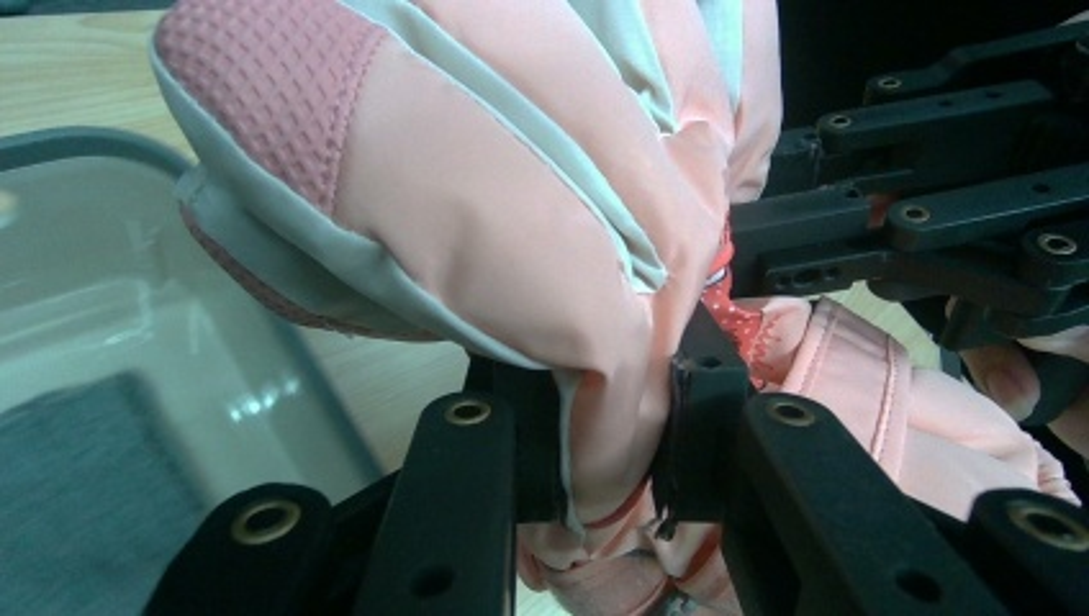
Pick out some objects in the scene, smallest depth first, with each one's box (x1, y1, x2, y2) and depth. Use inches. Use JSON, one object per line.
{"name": "gray cloth", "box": [0, 375, 203, 616], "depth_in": 8.5}
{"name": "clear plastic bin", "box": [0, 128, 380, 613], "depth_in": 9.5}

